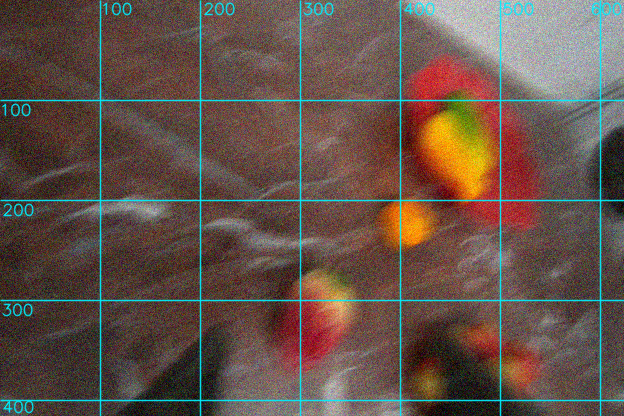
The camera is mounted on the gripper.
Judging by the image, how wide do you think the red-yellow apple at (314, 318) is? It's about 0.046 metres across.
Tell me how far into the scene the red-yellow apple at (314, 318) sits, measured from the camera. It's about 0.169 metres away.
